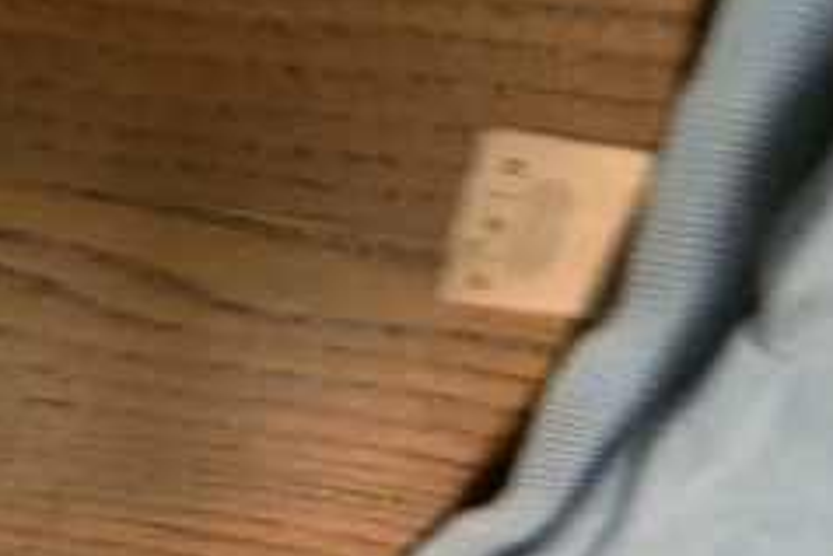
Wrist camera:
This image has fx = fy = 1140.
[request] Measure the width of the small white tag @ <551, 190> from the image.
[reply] about 24 mm
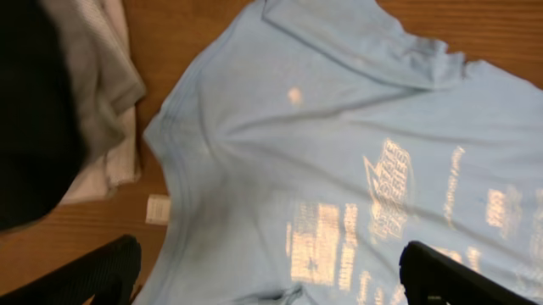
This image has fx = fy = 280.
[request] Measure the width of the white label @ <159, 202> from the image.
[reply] about 23 mm
